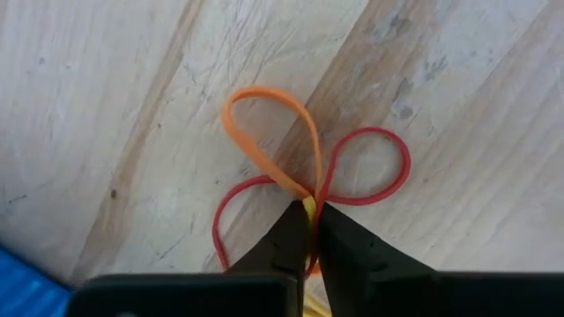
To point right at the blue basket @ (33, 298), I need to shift 11 centimetres to the left and 3 centimetres down.
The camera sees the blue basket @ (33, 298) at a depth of 11 centimetres.
